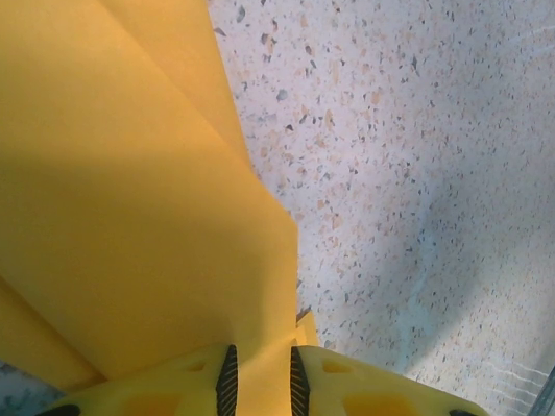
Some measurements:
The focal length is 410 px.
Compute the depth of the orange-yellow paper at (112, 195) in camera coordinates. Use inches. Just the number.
2.7
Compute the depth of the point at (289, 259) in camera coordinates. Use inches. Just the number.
4.1
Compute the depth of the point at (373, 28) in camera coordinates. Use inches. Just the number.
4.8
